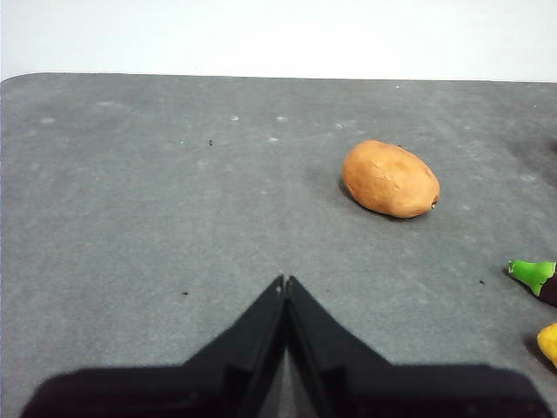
Prompt: How long is the potato?
A) 57 mm B) 89 mm
Response: B) 89 mm

Prompt: The potato — how wide is it in reality?
A) 63 mm B) 15 mm C) 128 mm D) 31 mm
Response: A) 63 mm

Prompt: What's the z-distance of the potato from the camera?
A) 156 mm B) 728 mm C) 72 mm D) 337 mm
Response: D) 337 mm

